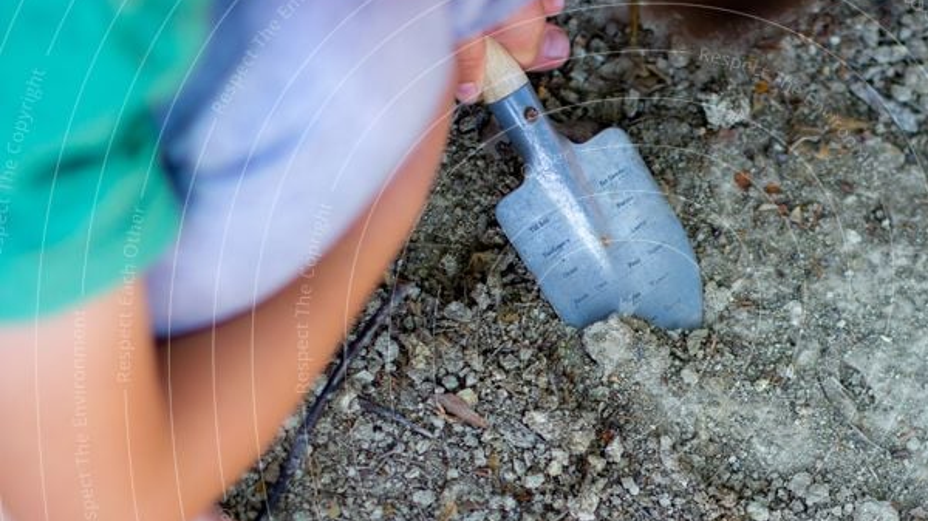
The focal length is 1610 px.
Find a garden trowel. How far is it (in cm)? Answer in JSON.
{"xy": [590, 215], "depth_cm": 82.6}
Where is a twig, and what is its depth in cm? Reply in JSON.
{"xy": [322, 402], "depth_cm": 79.7}
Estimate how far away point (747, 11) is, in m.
0.85
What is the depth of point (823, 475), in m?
0.82
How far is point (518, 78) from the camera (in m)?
0.81
